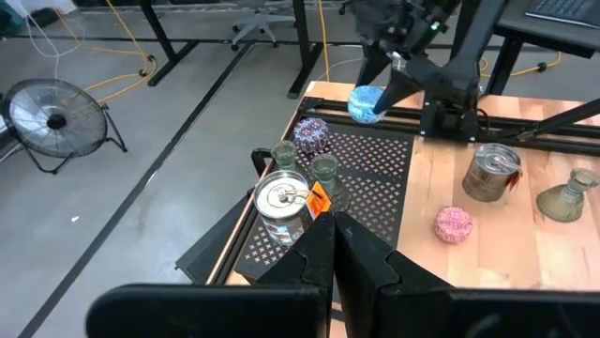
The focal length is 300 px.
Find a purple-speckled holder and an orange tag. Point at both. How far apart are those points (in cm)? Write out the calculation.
Purple-speckled holder: pixel (311, 130), depth: about 54.5 cm
Orange tag: pixel (317, 201), depth: about 40.9 cm
Difference across the image: about 11.5 cm
Depth difference = 54.5 - 40.9 = 13.6 cm
Distance = sqrt(difference across the image^2 + depth difference^2) = sqrt(11.5^2 + 13.6^2) = 17.8 cm
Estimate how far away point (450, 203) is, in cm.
60.9
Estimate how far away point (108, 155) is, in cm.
214.5
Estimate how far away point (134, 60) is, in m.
3.027
